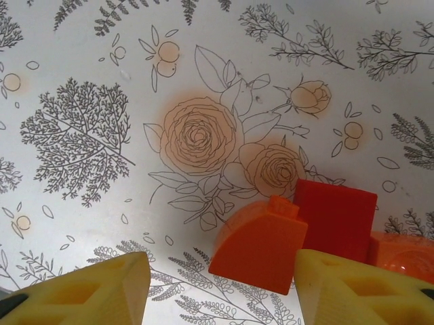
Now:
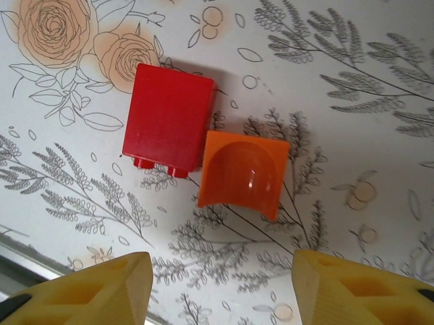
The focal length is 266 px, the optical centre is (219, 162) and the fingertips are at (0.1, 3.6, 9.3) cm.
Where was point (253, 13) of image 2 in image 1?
[389, 128]
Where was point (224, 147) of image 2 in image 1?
[397, 254]
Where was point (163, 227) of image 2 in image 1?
out of view
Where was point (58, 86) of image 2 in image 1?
[200, 192]
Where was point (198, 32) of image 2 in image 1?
[340, 143]
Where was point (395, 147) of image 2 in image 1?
out of view
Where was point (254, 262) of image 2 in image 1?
out of view
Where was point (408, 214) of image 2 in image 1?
out of view
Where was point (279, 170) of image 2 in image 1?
out of view
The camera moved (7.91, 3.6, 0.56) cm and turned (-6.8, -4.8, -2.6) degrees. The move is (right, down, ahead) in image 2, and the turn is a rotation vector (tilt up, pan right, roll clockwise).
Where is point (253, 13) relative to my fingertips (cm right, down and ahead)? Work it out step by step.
Match in image 1: (389, 128)
Lens distortion: small
With the camera's turn undone = (389, 128) rotated by (6.8, 4.8, 2.6) degrees = (429, 101)
Parallax in x = 429 - 253 = 176 px
Pixels from centre = 429 - 219 = 210 px
Depth = (focal length * move right - pixels from centre * move ahead) / parallax = (266 * 7.91 - 210 * 0.56) / 176 = (2104.06 - 117.6) / 176 = 1986.46 / 176 = 11.3 cm
Right of the camera = (x - centre x) * depth / focal length = (253 - 219) * 11.3 / 266 = 1.4 cm
Down from the camera = (y - centre y) * depth / focal length = (13 - 162) * 11.3 / 266 = -6.3 cm
From the fingertips = (right, down, depth) - fingertips = (1.4, -6.3, 11.3) - (0.1, 3.6, 9.3) = (1.3, -9.9, 2.0) cm
Between the fingers? no
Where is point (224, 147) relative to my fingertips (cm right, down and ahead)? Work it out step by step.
Match in image 1: (397, 254)
Lens distortion: small
With the camera's turn undone = (397, 254) rotated by (6.8, 4.8, 2.6) degrees = (420, 233)
Parallax in x = 420 - 224 = 196 px
Pixels from centre = 420 - 219 = 201 px
Depth = (focal length * move right - pixels from centre * move ahead) / parallax = (266 * 7.91 - 201 * 0.56) / 196 = (2104.06 - 112.56) / 196 = 1991.5 / 196 = 10.2 cm
Right of the camera = (x - centre x) * depth / focal length = (224 - 219) * 10.2 / 266 = 0.2 cm
Down from the camera = (y - centre y) * depth / focal length = (147 - 162) * 10.2 / 266 = -0.6 cm
From the fingertips = (right, down, depth) - fingertips = (0.2, -0.6, 10.2) - (0.1, 3.6, 9.3) = (0.1, -4.2, 0.9) cm
Between the fingers? no
